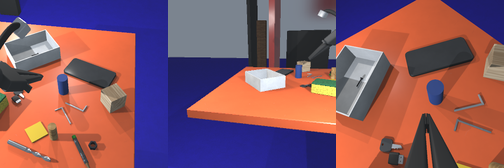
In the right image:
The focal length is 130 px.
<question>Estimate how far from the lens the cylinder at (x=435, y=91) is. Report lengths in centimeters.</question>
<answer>I'd estimate 21.9 cm.</answer>
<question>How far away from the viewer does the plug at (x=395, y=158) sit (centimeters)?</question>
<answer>I'd say 23.0 cm.</answer>
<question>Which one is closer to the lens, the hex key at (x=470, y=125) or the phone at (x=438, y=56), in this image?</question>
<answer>The nearer one is the hex key.</answer>
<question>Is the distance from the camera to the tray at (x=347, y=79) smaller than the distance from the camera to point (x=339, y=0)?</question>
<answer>Yes</answer>
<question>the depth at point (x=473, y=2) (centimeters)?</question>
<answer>It's roughly 135.0 cm from the lens.</answer>
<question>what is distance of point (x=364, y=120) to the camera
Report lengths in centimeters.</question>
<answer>27.7 cm, roughly.</answer>
